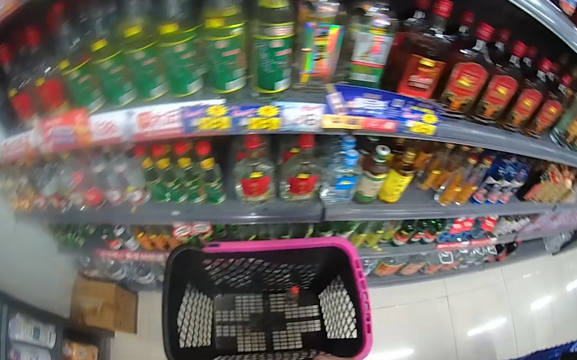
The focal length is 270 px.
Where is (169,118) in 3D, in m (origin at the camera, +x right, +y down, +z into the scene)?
(-0.209, -0.112, 0.436)

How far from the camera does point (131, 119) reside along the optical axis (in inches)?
16.57

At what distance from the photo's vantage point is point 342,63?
0.447 m

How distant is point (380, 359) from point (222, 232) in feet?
3.741

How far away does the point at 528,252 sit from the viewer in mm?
1261

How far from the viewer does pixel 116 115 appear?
41.6cm

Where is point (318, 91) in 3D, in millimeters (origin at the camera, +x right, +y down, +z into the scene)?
(57, -174, 504)

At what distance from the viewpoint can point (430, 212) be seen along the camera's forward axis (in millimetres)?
796

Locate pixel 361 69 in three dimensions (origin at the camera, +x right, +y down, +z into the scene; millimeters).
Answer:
(130, -204, 452)

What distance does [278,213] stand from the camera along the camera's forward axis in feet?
2.511

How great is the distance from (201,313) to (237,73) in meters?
0.821

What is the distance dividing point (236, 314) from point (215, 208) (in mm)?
544

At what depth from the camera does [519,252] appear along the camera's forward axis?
1.292m

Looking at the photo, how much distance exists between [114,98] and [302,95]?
1.160ft

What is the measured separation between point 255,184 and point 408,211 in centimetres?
48.5

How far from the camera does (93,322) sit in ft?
2.865

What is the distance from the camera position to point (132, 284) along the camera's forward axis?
1.089m
